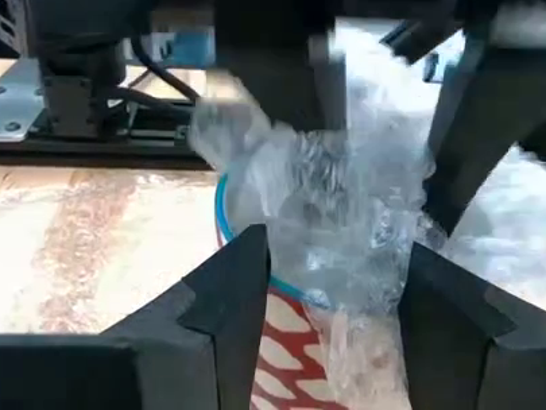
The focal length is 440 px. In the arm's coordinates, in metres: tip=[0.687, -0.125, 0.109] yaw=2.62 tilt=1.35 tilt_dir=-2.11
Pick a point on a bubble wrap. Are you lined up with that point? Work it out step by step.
Bubble wrap: pixel (349, 213)
Going straight down, the gripper lands at: (326, 247)
Gap right in the image: about 0.004 m
Gap up in the image: about 0.002 m
Image right, in the arm's axes = (cos(yaw), sin(yaw)) = (cos(2.62), sin(2.62)) = (-0.867, 0.498)
Image up, in the arm's axes = (-sin(yaw), cos(yaw)) = (-0.498, -0.867)
Move = gap right * image right + gap up * image up = 0.004 * (-0.867, 0.498) + 0.002 * (-0.498, -0.867) = (-0.004, 0.000) m
Target = tip + move = (0.687, -0.125) + (-0.004, 0.000) = (0.683, -0.125) m
Distance to move = sqrt((-0.004)^2 + 0.000^2) = 0.004 m
Lined up (within 0.02 m)? 0.004 < 0.02, so yes
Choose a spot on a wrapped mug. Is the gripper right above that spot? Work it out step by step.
Wrapped mug: pixel (289, 331)
Going straight down, the gripper lands at: (326, 247)
Gap right in the image: about -0.008 m
Gap up in the image: about -0.013 m
Image right, in the arm's axes = (cos(yaw), sin(yaw)) = (cos(2.62), sin(2.62)) = (-0.867, 0.498)
Image up, in the arm's axes = (-sin(yaw), cos(yaw)) = (-0.498, -0.867)
Move = gap right * image right + gap up * image up = -0.008 * (-0.867, 0.498) + (-0.013) * (-0.498, -0.867) = (0.013, 0.007) m
Target = tip + move = (0.687, -0.125) + (0.013, 0.007) = (0.700, -0.118) m
Distance to move = sqrt(0.013^2 + 0.007^2) = 0.015 m
Lined up (within 0.02 m)? 0.015 < 0.02, so yes
